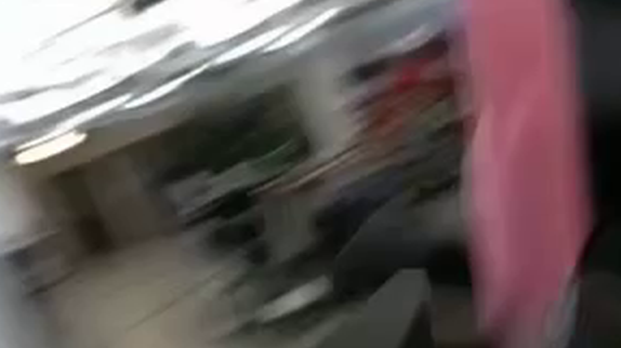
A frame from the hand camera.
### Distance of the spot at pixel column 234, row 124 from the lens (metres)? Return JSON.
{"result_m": 4.706}

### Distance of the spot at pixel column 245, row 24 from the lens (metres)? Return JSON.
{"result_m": 5.404}

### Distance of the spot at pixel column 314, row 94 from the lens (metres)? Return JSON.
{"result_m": 5.284}

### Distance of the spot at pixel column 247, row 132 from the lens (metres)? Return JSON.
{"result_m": 4.704}

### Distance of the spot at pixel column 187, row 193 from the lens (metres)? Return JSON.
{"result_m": 4.700}

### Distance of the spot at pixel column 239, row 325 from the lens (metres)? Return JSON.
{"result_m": 4.712}

